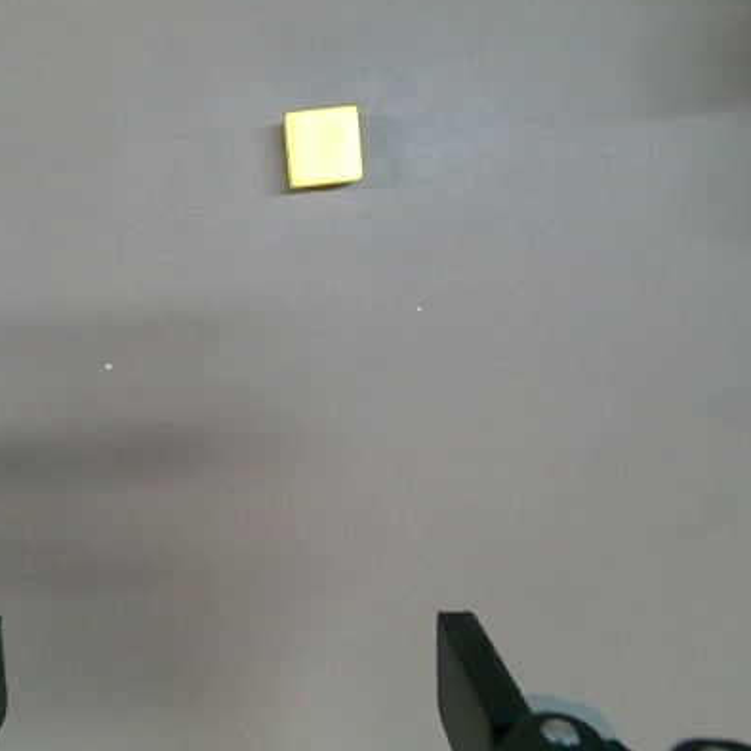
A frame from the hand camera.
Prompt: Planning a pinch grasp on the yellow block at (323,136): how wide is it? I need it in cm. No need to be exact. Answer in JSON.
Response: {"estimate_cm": 5}

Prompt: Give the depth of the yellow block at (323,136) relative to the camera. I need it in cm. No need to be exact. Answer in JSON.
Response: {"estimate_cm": 50}

